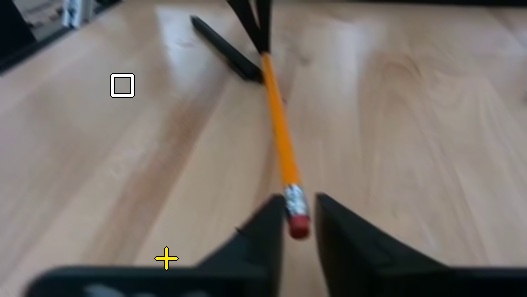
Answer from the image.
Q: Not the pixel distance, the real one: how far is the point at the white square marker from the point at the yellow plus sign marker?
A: 150 millimeters
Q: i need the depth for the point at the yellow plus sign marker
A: 118 millimeters
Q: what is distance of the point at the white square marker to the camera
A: 218 millimeters
